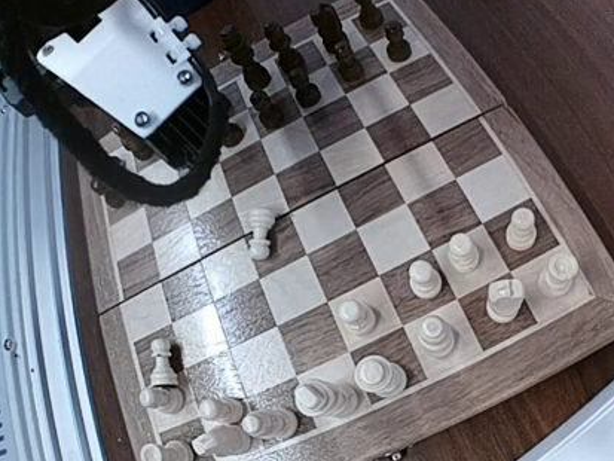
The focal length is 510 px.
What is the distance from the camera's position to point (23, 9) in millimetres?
116

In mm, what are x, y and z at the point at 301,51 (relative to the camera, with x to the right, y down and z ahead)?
(-4, -125, 337)

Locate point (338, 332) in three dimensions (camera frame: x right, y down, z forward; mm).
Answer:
(16, 53, 258)

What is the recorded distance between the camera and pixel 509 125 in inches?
10.52

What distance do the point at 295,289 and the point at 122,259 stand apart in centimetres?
12.6

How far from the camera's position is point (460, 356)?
9.21 inches

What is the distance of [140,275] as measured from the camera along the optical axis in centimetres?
31.1

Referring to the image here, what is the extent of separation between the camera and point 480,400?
0.223 m

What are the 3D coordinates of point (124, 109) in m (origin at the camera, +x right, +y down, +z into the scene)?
(-0.078, -0.052, 0.201)

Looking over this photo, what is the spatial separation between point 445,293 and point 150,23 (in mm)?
190

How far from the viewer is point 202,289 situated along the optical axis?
0.293 meters

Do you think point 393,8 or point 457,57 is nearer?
point 457,57

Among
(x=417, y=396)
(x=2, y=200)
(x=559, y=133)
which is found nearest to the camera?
(x=417, y=396)

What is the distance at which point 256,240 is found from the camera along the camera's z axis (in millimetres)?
281

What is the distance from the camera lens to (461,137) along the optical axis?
10.80 inches

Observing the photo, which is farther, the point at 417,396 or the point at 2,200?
the point at 2,200

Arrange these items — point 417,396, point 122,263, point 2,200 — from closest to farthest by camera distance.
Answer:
1. point 417,396
2. point 122,263
3. point 2,200

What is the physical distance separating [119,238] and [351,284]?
0.542ft

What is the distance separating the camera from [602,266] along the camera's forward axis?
22.4 cm

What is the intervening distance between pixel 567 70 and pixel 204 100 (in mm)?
238

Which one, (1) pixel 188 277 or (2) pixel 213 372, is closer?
(2) pixel 213 372

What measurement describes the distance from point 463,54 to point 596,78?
0.094 m

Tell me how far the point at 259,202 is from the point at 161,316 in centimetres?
9.1
